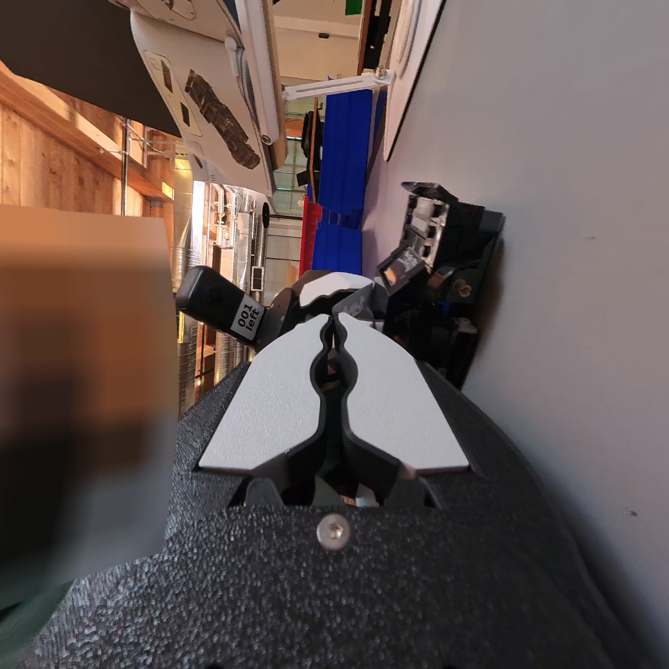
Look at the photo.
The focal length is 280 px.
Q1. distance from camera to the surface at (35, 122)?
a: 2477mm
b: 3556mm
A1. a

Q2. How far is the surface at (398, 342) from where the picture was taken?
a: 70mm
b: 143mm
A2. b

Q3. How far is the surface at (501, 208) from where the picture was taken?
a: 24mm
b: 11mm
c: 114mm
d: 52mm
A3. c

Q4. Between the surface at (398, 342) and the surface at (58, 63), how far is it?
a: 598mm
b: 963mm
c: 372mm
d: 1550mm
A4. a

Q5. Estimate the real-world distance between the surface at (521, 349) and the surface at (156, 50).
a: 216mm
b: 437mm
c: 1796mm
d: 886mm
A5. b

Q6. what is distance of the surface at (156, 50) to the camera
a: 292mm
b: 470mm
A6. a

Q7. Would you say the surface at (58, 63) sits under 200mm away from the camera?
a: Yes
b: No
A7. b

